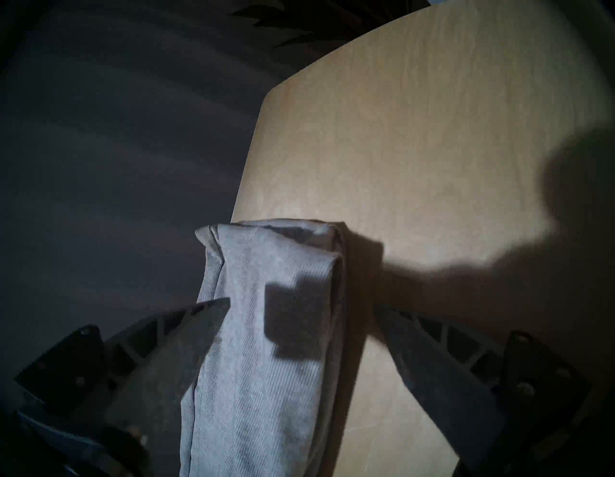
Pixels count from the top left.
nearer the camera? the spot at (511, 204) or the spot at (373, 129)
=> spot at (511, 204)
